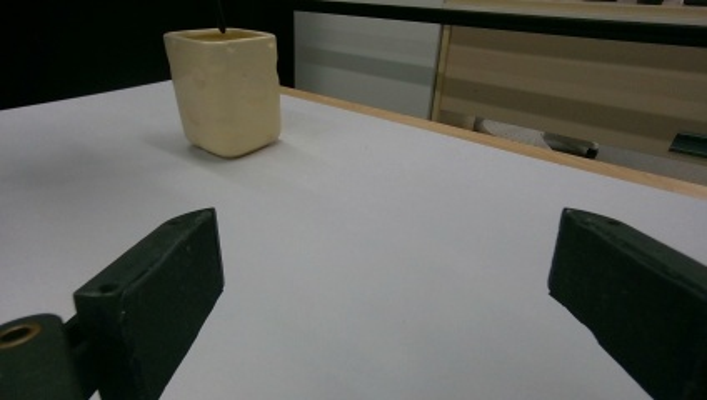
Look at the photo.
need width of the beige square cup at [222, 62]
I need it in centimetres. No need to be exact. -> 10 cm
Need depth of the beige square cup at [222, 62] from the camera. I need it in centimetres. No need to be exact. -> 31 cm
